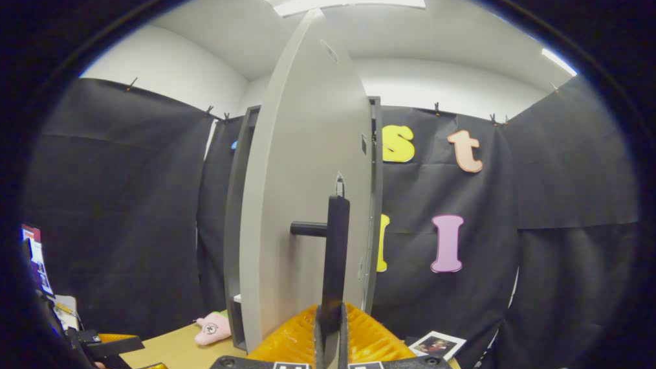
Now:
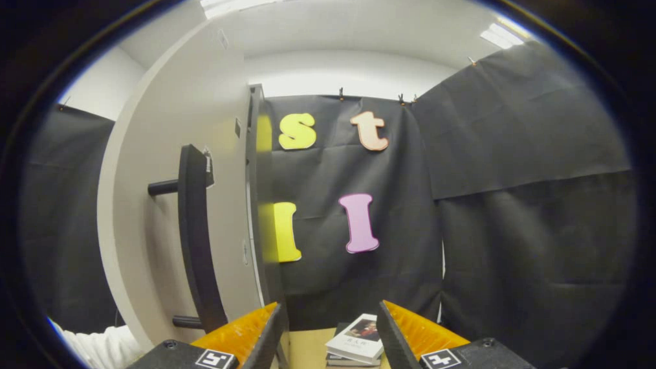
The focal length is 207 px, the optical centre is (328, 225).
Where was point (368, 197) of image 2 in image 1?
[460, 220]
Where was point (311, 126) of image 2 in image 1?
[410, 140]
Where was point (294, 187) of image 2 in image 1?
[390, 200]
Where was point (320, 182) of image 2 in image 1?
[415, 198]
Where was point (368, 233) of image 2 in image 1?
[454, 255]
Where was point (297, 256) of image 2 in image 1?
[383, 267]
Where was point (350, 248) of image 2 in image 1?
[434, 267]
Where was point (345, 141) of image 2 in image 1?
[442, 159]
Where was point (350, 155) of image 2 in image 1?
[446, 174]
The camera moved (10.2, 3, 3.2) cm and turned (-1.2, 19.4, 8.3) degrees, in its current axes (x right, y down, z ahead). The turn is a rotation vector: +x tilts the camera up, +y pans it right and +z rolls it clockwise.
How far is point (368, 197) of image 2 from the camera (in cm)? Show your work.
Same point in image 1: (460, 220)
Lens distortion: too large to triangulate
Depth by eye ≈ 92.8 cm
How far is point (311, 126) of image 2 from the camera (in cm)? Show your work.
Same point in image 1: (410, 140)
Lens distortion: too large to triangulate
Depth by eye ≈ 94.6 cm
